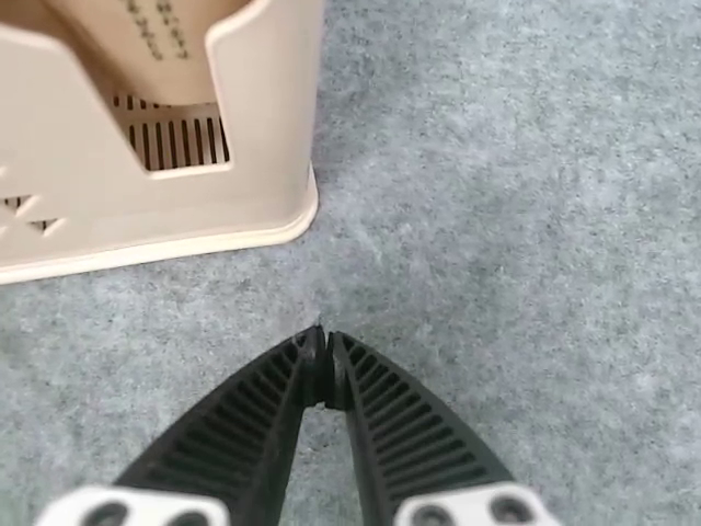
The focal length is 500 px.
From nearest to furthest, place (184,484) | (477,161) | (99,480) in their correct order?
(184,484)
(99,480)
(477,161)

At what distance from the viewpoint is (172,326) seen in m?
0.170

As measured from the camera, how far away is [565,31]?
0.224 metres

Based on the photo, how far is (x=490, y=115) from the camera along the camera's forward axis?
0.206m

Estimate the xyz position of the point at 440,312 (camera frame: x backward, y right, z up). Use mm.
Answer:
(-178, 34, -20)

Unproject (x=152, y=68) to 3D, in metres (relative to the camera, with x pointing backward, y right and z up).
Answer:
(-0.102, -0.039, 0.039)

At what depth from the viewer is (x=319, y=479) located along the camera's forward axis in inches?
6.20

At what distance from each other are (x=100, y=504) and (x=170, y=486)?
10mm

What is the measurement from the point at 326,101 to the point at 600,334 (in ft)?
0.449

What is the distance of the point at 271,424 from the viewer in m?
0.096

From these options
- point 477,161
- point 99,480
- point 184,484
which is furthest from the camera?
point 477,161

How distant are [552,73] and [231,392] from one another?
0.192 m

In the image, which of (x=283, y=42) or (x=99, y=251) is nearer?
(x=283, y=42)

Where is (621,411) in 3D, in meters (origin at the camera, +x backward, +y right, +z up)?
(-0.171, 0.094, -0.053)

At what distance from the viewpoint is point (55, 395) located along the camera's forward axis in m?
0.161

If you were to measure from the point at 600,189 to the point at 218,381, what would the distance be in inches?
6.39

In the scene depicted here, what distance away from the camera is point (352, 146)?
19.7 cm

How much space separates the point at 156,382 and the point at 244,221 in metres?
0.060

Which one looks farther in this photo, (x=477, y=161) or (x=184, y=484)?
(x=477, y=161)

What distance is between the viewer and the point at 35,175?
118 mm

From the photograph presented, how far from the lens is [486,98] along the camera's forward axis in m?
0.209

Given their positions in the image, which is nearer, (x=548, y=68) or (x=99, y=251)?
(x=99, y=251)

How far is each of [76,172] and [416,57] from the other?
14.8cm
